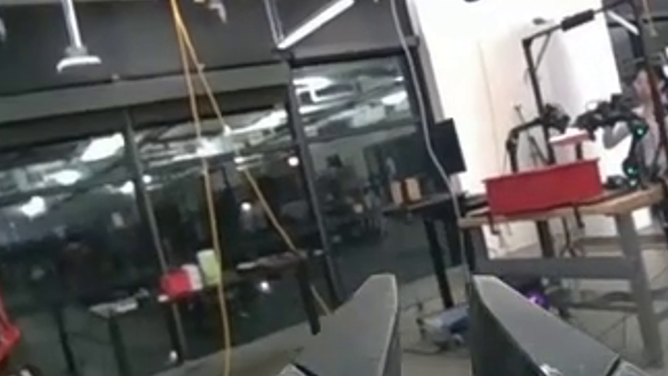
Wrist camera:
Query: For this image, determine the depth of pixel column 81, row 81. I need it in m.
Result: 4.974 m
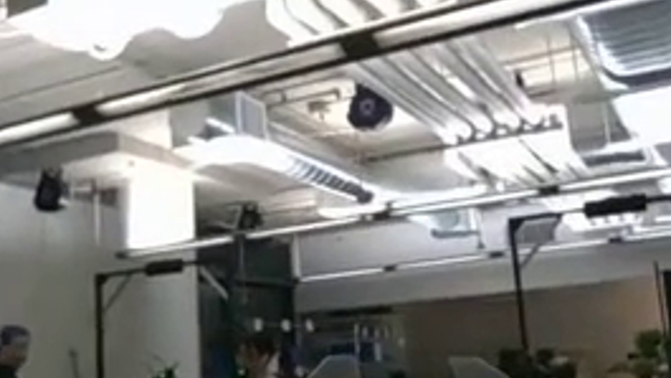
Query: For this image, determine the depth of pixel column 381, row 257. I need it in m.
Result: 5.733 m
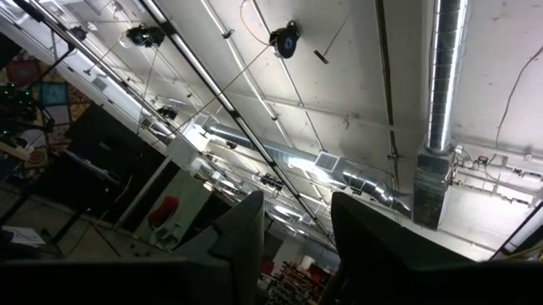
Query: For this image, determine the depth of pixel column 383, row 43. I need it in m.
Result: 2.015 m
